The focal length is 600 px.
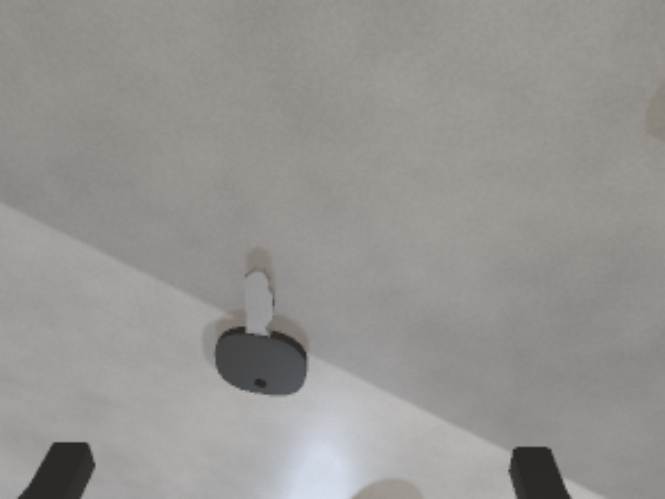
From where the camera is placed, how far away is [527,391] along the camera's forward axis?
165 mm

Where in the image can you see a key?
(259, 348)

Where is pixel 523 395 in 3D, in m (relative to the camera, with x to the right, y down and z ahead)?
(0.054, 0.041, 0.167)

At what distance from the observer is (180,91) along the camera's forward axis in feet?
0.401

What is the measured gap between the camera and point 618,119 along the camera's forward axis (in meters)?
0.112

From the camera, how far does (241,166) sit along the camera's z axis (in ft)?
0.432

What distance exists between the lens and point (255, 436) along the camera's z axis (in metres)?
0.201

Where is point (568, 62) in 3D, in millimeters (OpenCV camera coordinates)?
(42, -33, 107)

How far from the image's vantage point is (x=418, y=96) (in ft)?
0.378

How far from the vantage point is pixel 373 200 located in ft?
0.433

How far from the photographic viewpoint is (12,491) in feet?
0.848
